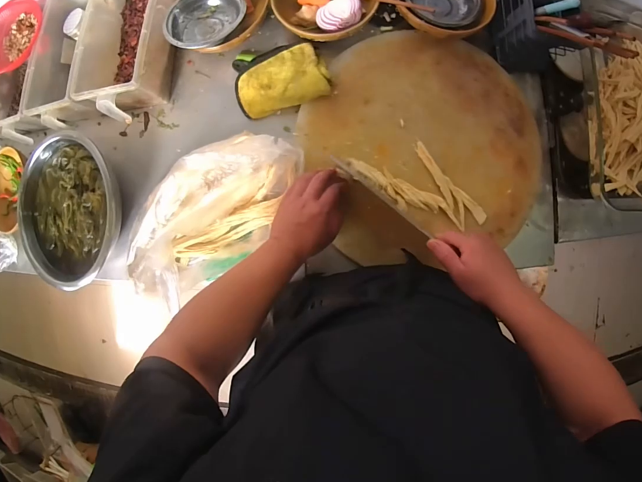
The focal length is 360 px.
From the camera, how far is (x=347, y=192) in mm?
552

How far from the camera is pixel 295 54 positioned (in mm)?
551

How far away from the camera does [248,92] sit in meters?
0.558

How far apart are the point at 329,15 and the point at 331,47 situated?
0.066 meters

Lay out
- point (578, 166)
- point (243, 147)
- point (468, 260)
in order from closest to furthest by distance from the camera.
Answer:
point (468, 260), point (243, 147), point (578, 166)

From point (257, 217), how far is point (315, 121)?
18.2 centimetres

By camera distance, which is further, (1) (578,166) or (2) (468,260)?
(1) (578,166)

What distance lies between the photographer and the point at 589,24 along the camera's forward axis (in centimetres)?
31.6

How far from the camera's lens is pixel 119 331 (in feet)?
4.699

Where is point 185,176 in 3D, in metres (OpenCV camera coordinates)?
(-0.206, -0.093, 0.512)

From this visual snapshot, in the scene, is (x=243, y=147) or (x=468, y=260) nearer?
(x=468, y=260)

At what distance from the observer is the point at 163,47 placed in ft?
1.733

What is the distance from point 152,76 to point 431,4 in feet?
1.723

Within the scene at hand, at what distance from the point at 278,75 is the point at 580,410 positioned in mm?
630

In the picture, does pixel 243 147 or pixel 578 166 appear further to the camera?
pixel 578 166

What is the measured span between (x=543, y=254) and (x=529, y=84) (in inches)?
12.87

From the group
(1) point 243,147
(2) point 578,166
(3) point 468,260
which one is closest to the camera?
(3) point 468,260

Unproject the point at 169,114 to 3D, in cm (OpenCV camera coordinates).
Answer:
(-28.9, -22.7, 60.3)

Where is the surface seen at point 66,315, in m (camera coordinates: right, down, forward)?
(-1.350, 0.425, 1.529)

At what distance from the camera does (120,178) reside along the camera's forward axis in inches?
24.57

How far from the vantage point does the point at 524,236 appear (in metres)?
0.568

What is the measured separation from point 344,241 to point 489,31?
478mm

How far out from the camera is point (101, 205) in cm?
56.6
